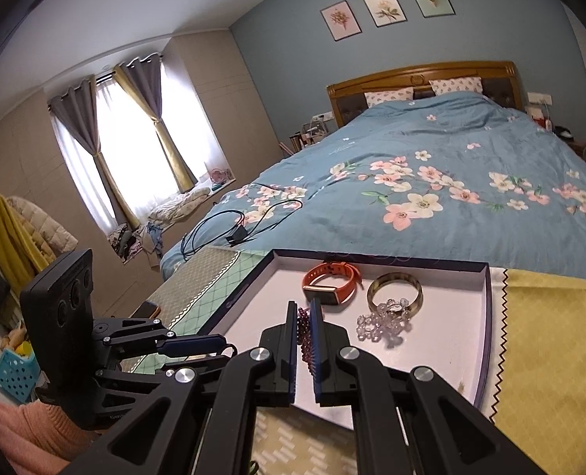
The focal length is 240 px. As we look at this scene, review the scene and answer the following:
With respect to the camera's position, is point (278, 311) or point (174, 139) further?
point (174, 139)

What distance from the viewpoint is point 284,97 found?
2480 millimetres

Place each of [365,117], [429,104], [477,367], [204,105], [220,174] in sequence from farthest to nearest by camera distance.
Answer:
[220,174] → [204,105] → [365,117] → [429,104] → [477,367]

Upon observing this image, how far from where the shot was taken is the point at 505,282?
7.08 inches

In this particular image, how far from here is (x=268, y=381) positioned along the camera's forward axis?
0.069 meters

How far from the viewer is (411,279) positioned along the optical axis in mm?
247

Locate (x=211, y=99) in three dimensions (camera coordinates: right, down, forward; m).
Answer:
(-0.891, -1.510, 2.188)

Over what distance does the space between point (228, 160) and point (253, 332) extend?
2469 mm

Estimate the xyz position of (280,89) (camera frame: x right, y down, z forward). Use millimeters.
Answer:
(-158, -1746, 2434)

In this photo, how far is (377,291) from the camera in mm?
261

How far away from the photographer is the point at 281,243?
22.60 inches

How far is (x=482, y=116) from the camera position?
3.291ft

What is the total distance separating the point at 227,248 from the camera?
19.97 inches

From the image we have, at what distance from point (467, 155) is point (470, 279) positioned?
2.487 feet

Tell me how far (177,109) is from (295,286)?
275.6 cm

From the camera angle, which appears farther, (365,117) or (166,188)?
(166,188)

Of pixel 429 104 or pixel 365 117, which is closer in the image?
pixel 429 104

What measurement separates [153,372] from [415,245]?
0.491 m

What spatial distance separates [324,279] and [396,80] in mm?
2102

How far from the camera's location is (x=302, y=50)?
6.434ft

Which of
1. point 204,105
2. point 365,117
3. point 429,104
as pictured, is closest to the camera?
point 429,104

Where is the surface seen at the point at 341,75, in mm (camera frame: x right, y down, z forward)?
(462, -1616, 1947)

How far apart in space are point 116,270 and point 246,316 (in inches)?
78.47
